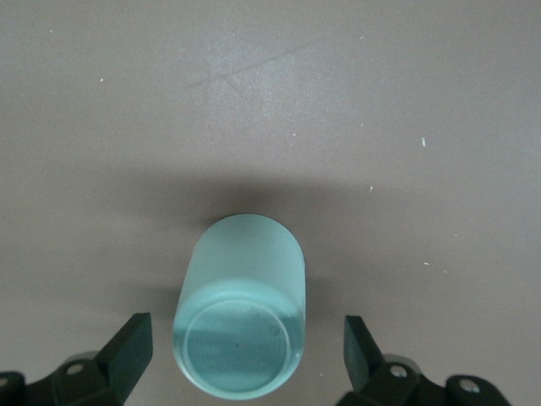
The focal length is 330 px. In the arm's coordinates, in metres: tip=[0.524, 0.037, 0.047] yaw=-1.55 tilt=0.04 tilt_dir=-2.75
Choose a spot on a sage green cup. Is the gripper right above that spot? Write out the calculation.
Sage green cup: pixel (241, 314)
Going straight down, the gripper lands at: (251, 323)
Error right in the image ≈ -0.003 m
Error up in the image ≈ 0.022 m
Image right, in the arm's axes = (cos(yaw), sin(yaw)) = (cos(-1.55), sin(-1.55)) = (0.021, -1.000)
Image up, in the arm's axes = (-sin(yaw), cos(yaw)) = (1.000, 0.021)
Move = error right × image right + error up × image up = -0.003 × (0.021, -1.000) + 0.022 × (1.000, 0.021) = (0.022, 0.003) m
New position = tip + move = (0.524, 0.037) + (0.022, 0.003) = (0.546, 0.040) m
Distance to move = √(0.022² + 0.003²) = 0.022 m
Lined up (within 0.02 m)? 0.022 ≥ 0.02, so no
